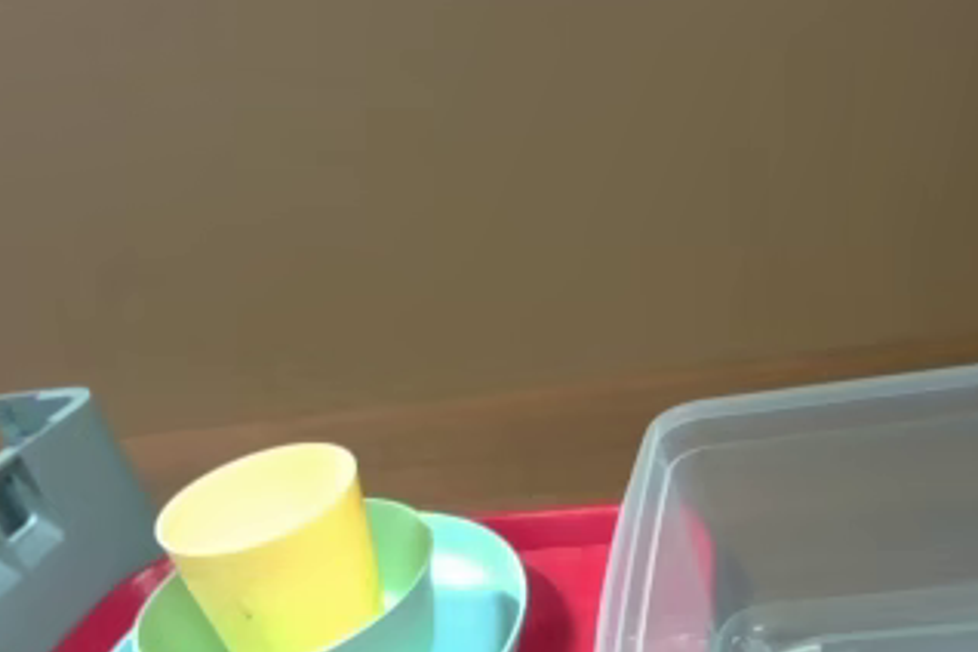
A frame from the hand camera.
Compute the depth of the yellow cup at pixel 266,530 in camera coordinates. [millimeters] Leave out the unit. 354
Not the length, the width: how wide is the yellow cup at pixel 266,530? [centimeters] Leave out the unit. 6.4
